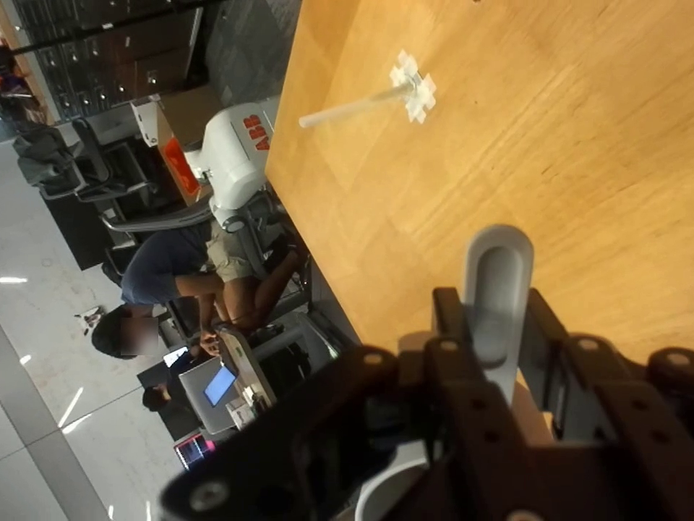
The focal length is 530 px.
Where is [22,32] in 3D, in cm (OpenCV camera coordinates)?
(-119.3, -84.2, 207.3)

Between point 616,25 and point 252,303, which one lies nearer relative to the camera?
point 616,25

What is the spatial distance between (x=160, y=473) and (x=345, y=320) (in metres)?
3.618

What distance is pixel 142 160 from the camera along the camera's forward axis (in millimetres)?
4651

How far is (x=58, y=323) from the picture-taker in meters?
4.540

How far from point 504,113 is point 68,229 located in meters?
4.777

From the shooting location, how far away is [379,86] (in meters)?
0.440

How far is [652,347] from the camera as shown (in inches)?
11.92

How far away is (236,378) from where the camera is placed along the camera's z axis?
274.2 cm

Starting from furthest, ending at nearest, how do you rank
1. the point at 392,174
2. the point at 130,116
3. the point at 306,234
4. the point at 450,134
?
the point at 130,116, the point at 306,234, the point at 392,174, the point at 450,134

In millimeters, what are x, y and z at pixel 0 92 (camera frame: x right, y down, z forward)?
(-1614, -784, 2629)

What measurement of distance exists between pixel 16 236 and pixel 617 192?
16.224ft

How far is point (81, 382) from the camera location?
459.5cm

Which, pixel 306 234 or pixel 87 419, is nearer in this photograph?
pixel 306 234

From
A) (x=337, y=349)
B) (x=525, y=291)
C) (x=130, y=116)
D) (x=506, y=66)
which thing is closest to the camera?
(x=525, y=291)

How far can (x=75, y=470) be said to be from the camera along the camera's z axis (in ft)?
14.989

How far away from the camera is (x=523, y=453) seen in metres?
0.083

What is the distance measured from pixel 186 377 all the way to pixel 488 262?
3.223m

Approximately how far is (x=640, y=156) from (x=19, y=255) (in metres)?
4.976

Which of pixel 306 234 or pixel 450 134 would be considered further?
pixel 306 234

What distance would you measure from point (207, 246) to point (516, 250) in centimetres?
260.0

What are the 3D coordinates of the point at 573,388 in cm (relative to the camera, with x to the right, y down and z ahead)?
(5.0, 2.8, 11.3)

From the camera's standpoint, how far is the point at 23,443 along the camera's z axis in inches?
175.55
